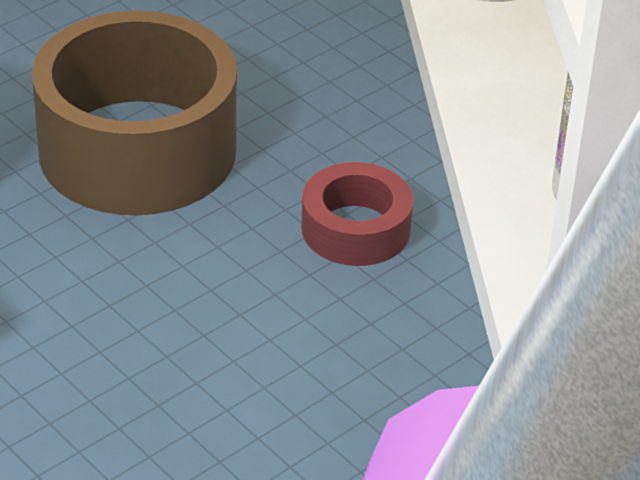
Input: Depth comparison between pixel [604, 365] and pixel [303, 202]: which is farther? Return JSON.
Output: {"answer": "pixel [303, 202]"}
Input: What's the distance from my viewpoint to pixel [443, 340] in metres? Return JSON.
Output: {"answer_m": 0.849}
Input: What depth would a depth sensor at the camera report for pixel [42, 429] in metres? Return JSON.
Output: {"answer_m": 0.803}
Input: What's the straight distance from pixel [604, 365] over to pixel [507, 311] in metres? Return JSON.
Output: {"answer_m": 0.396}
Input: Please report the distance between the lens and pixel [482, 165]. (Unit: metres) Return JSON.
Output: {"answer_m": 0.911}
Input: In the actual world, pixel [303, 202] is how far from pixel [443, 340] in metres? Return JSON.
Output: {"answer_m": 0.093}
